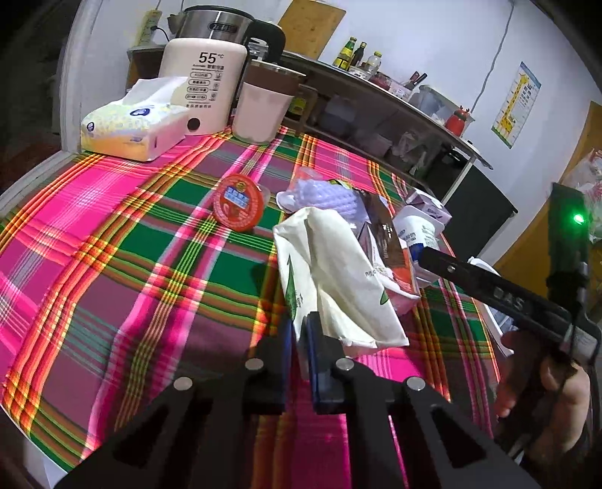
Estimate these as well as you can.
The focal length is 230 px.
Prompt: Is the spot at pixel (306,115) nearer the camera than the cream paper bag at (339,278), or is it the reverse?
Response: The cream paper bag at (339,278).

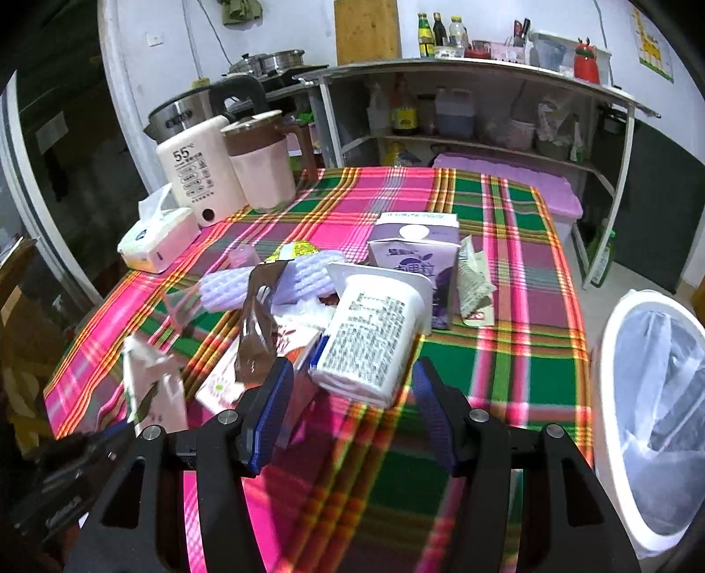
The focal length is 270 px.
Prompt: Is the plaid tablecloth at (507,362) nearer the camera than the yogurt cup at (370,335), or is it the reverse?
Response: The yogurt cup.

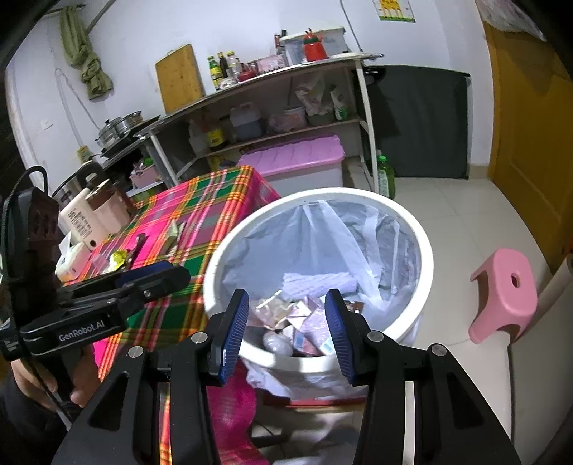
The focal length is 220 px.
Prompt: Is the spot at pixel (273,236) nearer the camera than the spot at pixel (414,102), or is it the reverse?
Response: The spot at pixel (273,236).

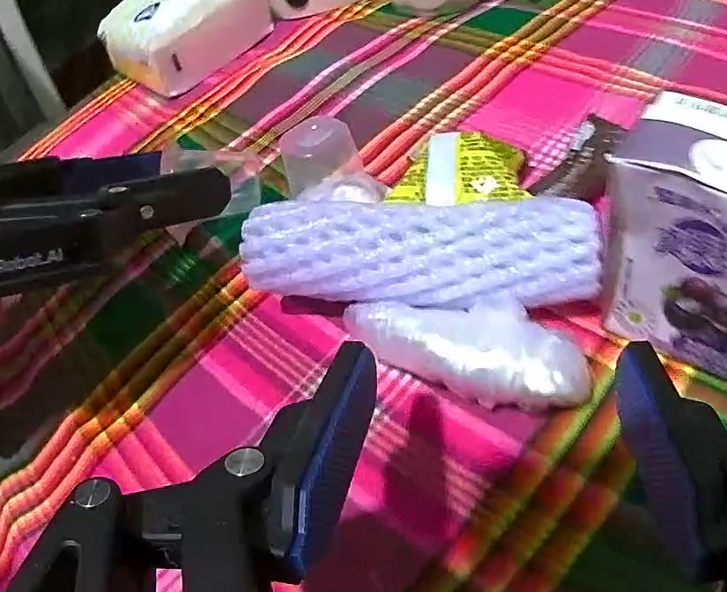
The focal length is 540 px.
Prompt: Is the spot at pixel (650,176) nearer the camera than the spot at pixel (486,288), or is it the reverse?
Response: The spot at pixel (650,176).

